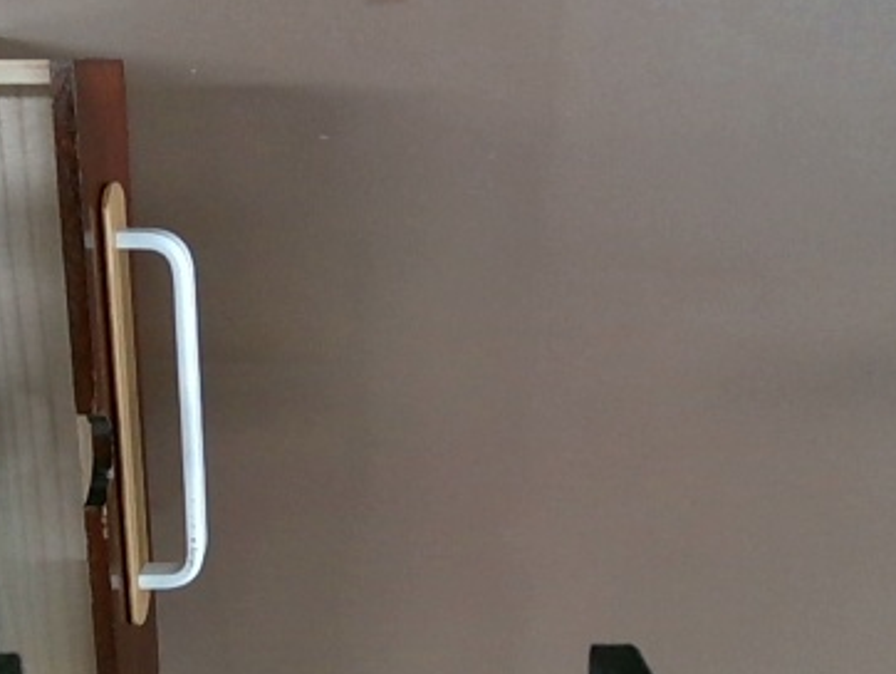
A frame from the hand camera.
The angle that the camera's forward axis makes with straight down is 17 deg.
